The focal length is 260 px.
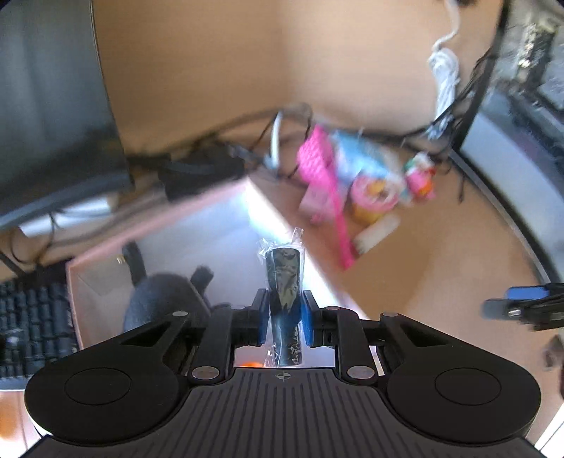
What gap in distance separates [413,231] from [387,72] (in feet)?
0.803

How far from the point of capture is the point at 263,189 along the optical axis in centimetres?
34.3

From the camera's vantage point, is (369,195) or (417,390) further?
(369,195)

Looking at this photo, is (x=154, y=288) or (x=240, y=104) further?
(x=240, y=104)

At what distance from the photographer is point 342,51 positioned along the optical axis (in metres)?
0.289

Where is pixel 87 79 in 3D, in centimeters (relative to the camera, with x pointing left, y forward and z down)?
(14.6, 13.1, -11.5)

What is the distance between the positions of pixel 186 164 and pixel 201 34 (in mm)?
167

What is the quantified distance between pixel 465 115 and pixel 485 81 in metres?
0.082

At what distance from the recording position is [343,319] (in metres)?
0.092

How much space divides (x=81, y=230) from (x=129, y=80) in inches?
8.12

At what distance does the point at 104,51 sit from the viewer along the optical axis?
192 mm

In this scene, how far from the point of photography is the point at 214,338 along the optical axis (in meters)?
0.077

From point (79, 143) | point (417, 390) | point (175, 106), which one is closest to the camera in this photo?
point (417, 390)

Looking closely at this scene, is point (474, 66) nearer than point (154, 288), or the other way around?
point (154, 288)

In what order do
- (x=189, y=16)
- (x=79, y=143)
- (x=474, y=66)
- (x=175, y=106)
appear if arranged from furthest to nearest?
1. (x=474, y=66)
2. (x=175, y=106)
3. (x=189, y=16)
4. (x=79, y=143)

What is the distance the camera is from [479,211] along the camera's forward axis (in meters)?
0.351

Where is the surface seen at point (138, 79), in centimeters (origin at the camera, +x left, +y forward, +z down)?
(17.1, 24.0, -18.4)

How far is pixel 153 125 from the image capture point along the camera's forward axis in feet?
0.963

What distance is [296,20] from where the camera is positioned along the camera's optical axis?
0.241m

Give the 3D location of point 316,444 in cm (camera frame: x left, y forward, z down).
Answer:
(-0.7, 3.9, 4.0)

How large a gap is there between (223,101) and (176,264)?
211 millimetres

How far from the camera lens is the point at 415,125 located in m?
0.419

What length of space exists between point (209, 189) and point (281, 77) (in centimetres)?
17.4
